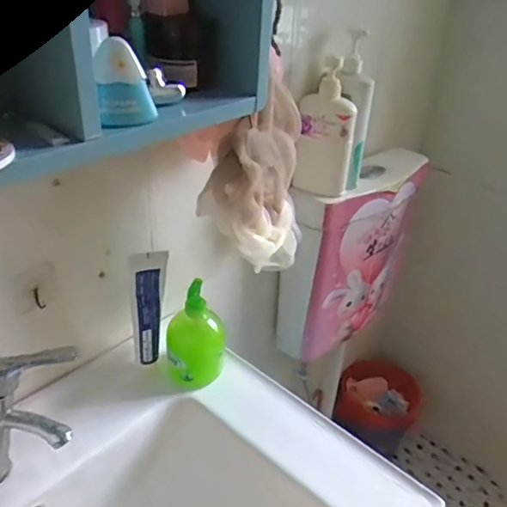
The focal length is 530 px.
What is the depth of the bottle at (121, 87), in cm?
46.8
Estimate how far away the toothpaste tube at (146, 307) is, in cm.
71.6
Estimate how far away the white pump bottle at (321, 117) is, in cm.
90.8
